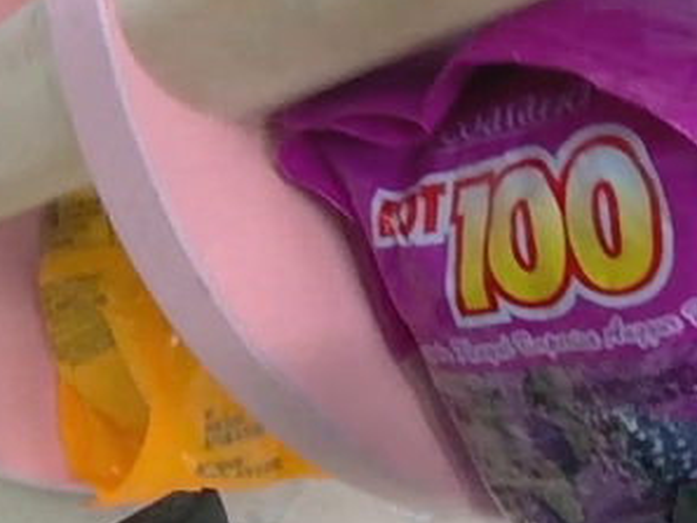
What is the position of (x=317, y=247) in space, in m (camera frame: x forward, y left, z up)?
(0.150, 0.004, 0.002)

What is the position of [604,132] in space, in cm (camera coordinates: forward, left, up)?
(12.2, -3.2, 1.6)

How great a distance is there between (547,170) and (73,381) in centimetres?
18.2

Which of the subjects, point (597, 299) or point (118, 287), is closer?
point (597, 299)

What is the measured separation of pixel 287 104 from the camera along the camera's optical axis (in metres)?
0.140

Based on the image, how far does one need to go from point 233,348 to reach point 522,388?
4.1 cm

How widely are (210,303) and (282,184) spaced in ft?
0.066

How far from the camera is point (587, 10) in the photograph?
0.120 m

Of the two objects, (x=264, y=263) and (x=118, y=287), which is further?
(x=118, y=287)

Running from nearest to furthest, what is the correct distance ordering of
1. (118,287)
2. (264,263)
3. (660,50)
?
(660,50) → (264,263) → (118,287)

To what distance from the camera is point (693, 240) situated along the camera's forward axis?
118mm

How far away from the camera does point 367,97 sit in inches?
5.33

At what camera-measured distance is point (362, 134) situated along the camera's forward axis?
141 mm

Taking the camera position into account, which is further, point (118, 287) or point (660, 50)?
point (118, 287)

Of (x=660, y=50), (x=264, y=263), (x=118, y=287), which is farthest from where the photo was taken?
(x=118, y=287)

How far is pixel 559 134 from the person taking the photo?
0.413 feet

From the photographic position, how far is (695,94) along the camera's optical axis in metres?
0.114

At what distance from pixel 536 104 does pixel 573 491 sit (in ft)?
0.187

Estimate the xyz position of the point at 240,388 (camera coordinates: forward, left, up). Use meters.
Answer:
(0.152, 0.015, -0.019)

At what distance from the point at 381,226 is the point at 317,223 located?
0.011 meters

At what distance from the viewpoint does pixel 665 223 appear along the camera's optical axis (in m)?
0.120

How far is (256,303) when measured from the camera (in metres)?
0.143

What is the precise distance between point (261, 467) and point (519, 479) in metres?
0.144
